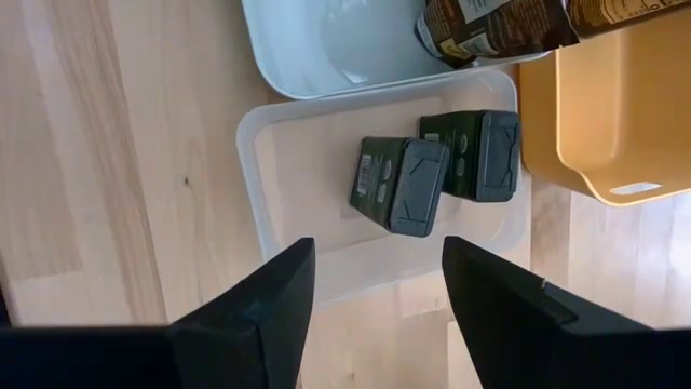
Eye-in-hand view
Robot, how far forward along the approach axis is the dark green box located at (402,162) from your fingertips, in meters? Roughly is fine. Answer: I'd say 0.10 m.
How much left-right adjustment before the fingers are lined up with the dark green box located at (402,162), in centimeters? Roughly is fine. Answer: Close to 2 cm right.
